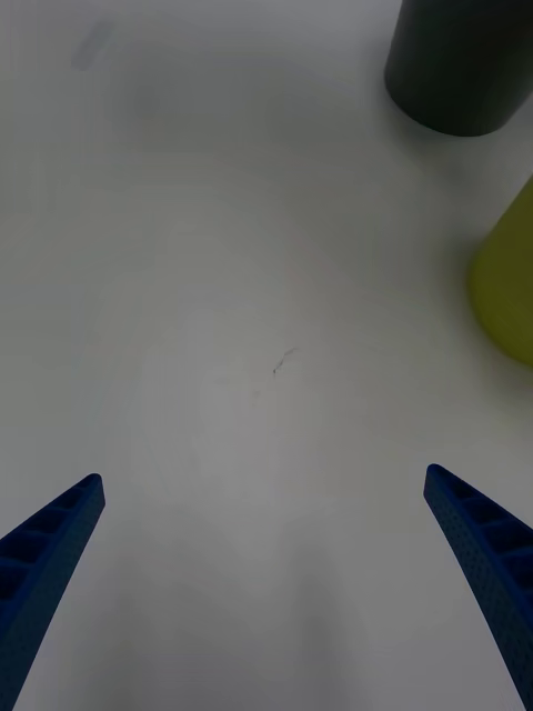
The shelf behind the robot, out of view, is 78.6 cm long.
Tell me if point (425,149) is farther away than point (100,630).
yes
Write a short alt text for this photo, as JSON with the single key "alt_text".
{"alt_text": "Two blue gripper fingers over a pale surface, with two rounded objects partly in view at the right"}
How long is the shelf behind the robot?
78.6 cm
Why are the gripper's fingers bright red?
They aren't red; they're blue.
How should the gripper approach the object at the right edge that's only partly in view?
Move right to see it fully first.
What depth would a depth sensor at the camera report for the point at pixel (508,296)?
35.1 centimeters
